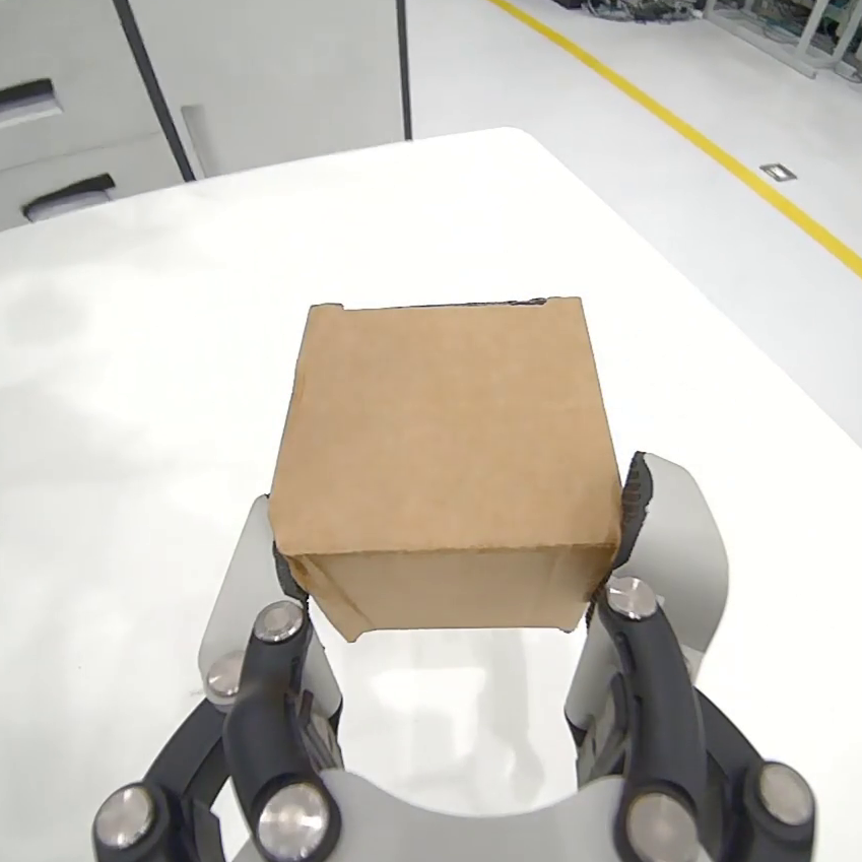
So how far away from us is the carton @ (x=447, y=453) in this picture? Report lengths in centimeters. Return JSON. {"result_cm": 10.6}
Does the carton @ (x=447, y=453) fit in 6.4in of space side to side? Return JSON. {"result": true}
